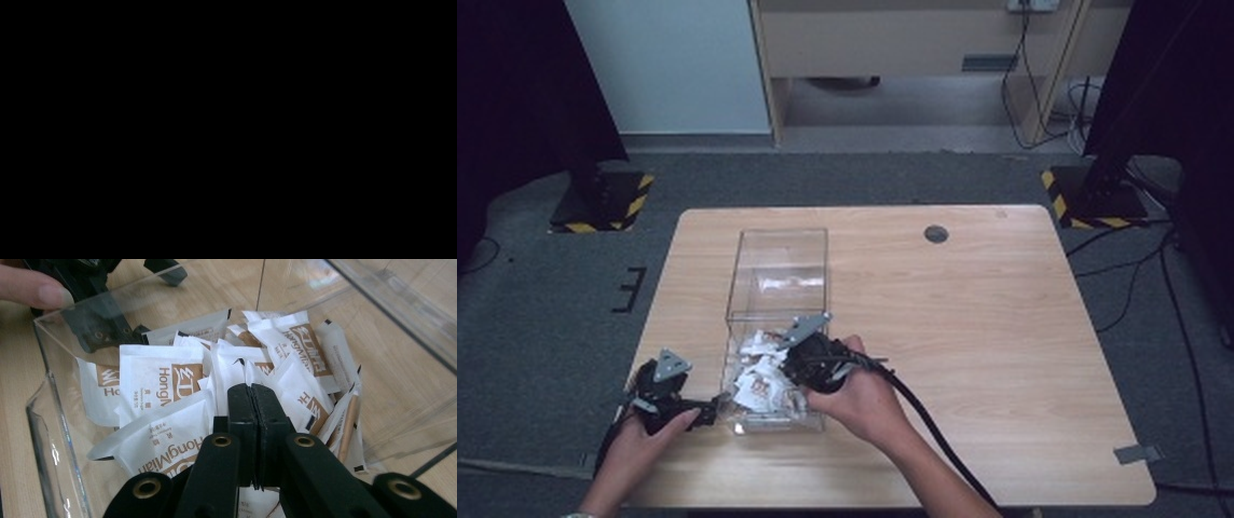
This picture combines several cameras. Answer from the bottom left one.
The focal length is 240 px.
**In this picture, how far from the camera is the point at (12, 458)? No need to be exact.**
Maybe 183 millimetres.

**Estimate the true distance between the point at (406, 429) and the sachets at (157, 373). No need to be exact.**
203 millimetres

**Give me the depth of the sachets at (157, 373). No need to be exact.**
Roughly 138 millimetres from the viewpoint.

**Is it the point at (398, 402) or the point at (289, 488) that's closer to the camera?**
The point at (289, 488) is nearer the lens.

**How far does the point at (398, 402) sit from the point at (289, 488)? No need to be exact.**
Roughly 189 millimetres.

